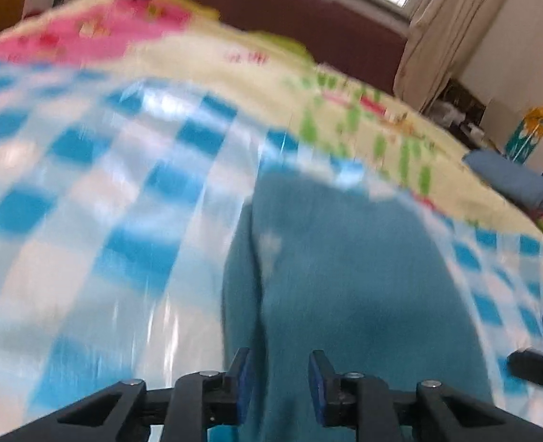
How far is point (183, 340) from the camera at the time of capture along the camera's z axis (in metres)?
0.225

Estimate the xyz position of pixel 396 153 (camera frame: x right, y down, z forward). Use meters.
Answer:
(0.241, -0.138, 0.659)

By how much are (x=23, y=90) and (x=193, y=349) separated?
427mm

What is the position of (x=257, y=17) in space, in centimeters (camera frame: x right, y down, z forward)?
(-8.6, -117.6, 180.2)

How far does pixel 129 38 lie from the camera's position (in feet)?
2.349

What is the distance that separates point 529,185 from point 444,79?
1.291 m

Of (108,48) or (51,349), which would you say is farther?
(108,48)

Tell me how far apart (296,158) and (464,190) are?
37.7 cm

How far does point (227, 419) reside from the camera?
0.297 ft

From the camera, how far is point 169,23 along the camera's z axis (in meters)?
0.950

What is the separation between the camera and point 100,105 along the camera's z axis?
0.381m

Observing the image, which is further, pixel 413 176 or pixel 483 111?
pixel 483 111

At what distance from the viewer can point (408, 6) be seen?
1868mm

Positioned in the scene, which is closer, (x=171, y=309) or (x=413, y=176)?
(x=171, y=309)

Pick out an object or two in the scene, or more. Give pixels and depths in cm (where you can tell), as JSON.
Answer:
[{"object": "checkered plastic sheet", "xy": [41, 240], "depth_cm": 22.2}, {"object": "folded teal garment", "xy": [355, 287]}]

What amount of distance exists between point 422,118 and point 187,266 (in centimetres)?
111.4

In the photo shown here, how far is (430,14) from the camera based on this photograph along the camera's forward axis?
5.476 ft

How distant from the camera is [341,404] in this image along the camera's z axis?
91 mm
